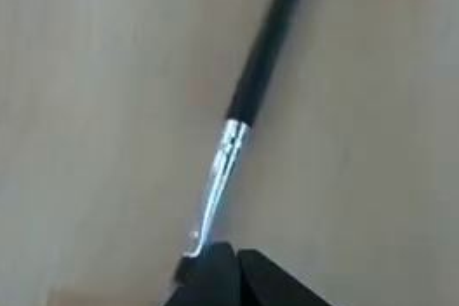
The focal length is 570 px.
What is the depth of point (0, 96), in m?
0.129
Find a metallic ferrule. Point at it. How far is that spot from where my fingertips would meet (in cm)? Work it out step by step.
Where the fingertips would meet: pixel (243, 273), depth ≈ 11.0 cm
Metallic ferrule: pixel (233, 134), depth ≈ 12.8 cm
Forward = object depth − fingertip depth = 12.8 − 11.0 = 1.8 cm
Right of the fingertips ≈ 0.0 cm
Down from the fingertips ≈ -2.8 cm
Total distance = √(forward² + right² + down²) = √(1.8² + 0.0² + (-2.8)²) = 3.3 cm
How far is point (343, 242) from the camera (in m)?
0.124
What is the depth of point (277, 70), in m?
0.138
